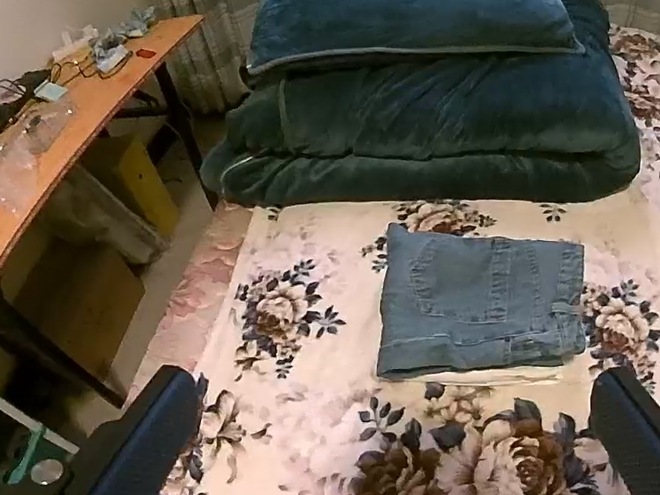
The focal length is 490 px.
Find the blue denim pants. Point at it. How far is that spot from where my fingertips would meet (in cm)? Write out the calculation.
Where the fingertips would meet: pixel (388, 352), depth ≈ 13.1 cm
Blue denim pants: pixel (481, 303), depth ≈ 76.5 cm
Forward = object depth − fingertip depth = 76.5 − 13.1 = 63.4 cm
Right of the fingertips ≈ 14.8 cm
Down from the fingertips ≈ 9.1 cm
Total distance = √(forward² + right² + down²) = √(63.4² + 14.8² + 9.1²) = 65.7 cm
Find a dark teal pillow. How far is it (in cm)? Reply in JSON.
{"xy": [413, 13], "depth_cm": 101.7}
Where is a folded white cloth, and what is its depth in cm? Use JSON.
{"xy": [499, 376], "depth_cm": 69.2}
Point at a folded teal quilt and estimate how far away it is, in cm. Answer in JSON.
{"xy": [428, 135], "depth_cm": 98.2}
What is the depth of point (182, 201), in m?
1.941
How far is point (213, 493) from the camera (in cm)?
60.7
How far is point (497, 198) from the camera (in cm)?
100.1
